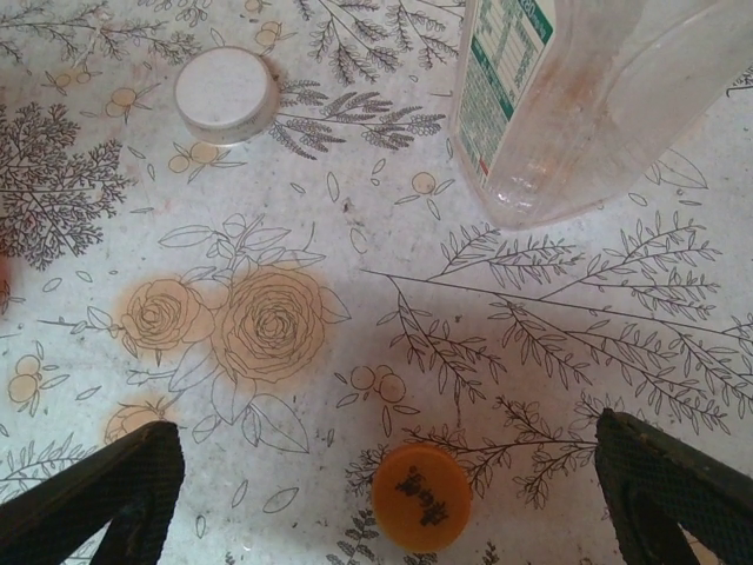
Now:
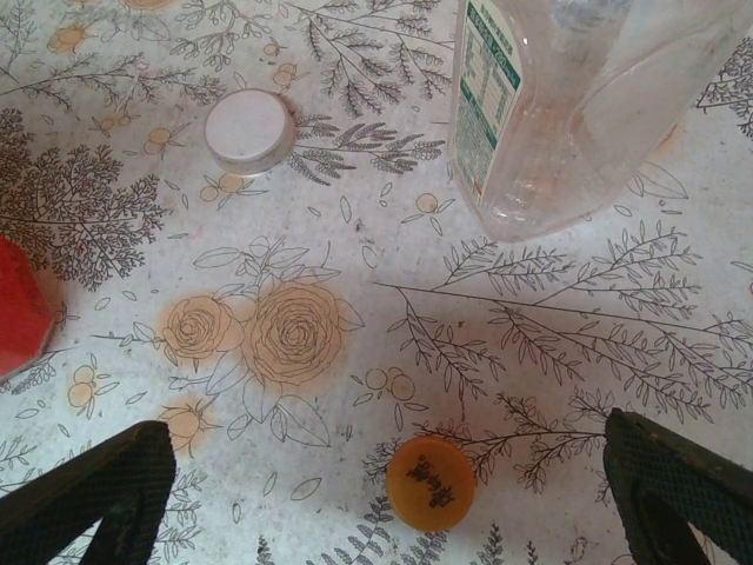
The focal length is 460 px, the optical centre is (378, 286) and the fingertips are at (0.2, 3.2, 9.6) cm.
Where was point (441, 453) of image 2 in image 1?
[433, 464]
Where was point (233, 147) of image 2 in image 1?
[207, 112]
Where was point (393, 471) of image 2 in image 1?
[380, 483]
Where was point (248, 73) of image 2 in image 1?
[227, 30]
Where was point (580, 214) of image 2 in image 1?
[592, 202]
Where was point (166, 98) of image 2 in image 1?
[132, 54]
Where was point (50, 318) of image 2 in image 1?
out of view
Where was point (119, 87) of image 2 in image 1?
[78, 39]
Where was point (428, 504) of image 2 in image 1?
[419, 522]
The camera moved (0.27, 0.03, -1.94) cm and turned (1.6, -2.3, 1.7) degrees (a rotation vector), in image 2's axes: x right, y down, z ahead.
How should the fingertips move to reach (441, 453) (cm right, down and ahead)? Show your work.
In image 1: (433, 464)
Lens distortion: small
Without the rotation = (433, 464) rotated by (-1.6, 2.3, -1.7) degrees = (458, 478)
Parallax in y = 478 - 453 = 25 px
Pixels from centre = 478 - 286 = 192 px
Depth = (focal length · move down - pixels from centre · move ahead) / parallax = (460 · 0.03 - 192 · (-1.94)) / 25 = (13.8 - (-372.48)) / 25 = 386.28 / 25 = 15.5 cm
Right of the camera = (x - centre x) · depth / focal length = (441 - 378) · 15.5 / 460 = 2.1 cm
Down from the camera = (y - centre y) · depth / focal length = (453 - 286) · 15.5 / 460 = 5.6 cm
From the fingertips = (right, down, depth) - fingertips = (2.1, 5.6, 15.5) - (0.2, 3.2, 9.6) = (1.9, 2.4, 5.9) cm
Is that point where the fingertips would close? no
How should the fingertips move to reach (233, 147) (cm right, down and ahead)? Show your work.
In image 1: (207, 112)
Lens distortion: small, but the point shifts too little to triangulate reliably
Estimated depth ≈ 19.9 cm
Right of the camera = (x - centre x) · depth / focal length = (233 - 378) · 19.9 / 460 = -6.3 cm
Down from the camera = (y - centre y) · depth / focal length = (147 - 286) · 19.9 / 460 = -6.0 cm
From the fingertips = (right, down, depth) - fingertips = (-6.3, -6.0, 19.9) - (0.2, 3.2, 9.6) = (-6.5, -9.2, 10.3) cm
Is that point where the fingertips would close? no
